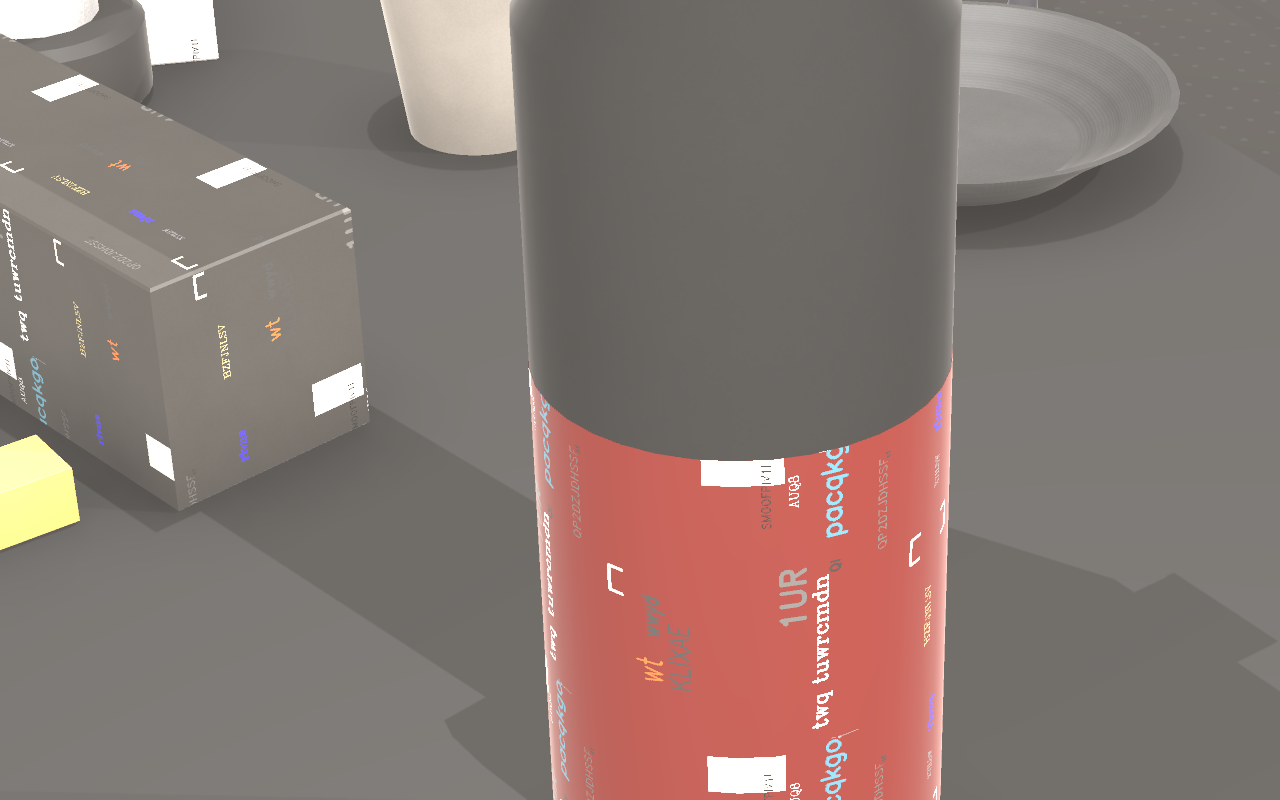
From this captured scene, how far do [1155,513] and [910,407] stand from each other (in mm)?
271

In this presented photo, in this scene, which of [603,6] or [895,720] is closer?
[603,6]

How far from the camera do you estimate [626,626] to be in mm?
593

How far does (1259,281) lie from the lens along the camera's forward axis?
0.946m

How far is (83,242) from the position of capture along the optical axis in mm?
833

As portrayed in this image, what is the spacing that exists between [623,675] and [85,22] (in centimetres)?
55.0

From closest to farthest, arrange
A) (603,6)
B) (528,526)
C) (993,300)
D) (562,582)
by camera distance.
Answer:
1. (603,6)
2. (562,582)
3. (528,526)
4. (993,300)

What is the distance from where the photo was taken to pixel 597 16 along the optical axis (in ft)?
1.748

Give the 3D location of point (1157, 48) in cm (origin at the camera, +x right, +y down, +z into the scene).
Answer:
(50.1, -34.0, 280.1)

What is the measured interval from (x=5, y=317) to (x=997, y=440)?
0.994ft

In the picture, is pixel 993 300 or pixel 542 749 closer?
pixel 542 749

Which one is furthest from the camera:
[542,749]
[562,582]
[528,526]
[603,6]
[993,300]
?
[993,300]

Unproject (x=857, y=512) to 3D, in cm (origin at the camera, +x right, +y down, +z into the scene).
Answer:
(4.3, 2.2, 57.7)

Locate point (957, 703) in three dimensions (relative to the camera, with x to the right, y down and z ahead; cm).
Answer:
(8.3, 7.9, 75.2)

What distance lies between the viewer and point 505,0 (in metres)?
1.009

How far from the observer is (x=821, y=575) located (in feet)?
1.903

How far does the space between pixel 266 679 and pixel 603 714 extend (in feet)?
0.609

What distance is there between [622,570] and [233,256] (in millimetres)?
273

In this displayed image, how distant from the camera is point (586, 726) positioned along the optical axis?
617 millimetres

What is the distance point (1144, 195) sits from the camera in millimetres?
1002

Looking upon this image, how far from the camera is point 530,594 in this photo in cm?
80.2

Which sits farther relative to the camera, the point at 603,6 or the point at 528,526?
the point at 528,526

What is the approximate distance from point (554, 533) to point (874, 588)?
6.8 centimetres
